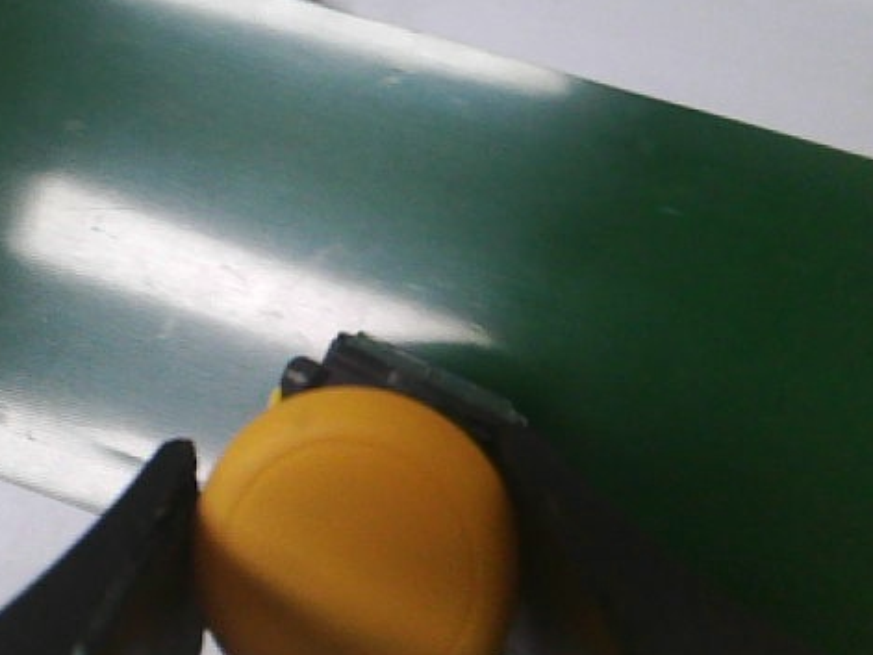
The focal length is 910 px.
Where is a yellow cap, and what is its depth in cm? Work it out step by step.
Pixel: (356, 529)
Opposite edges: (195, 555), (516, 555)
Apparent span = 516 - 195 = 321 px
Real span: about 3.5 cm
Distance from the camera = focal length * real span / apparent span = 910 * 3.5 / 321 = 9.9 cm
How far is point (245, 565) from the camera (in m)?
0.10
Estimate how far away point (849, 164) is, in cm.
23.1
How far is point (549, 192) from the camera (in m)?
0.24
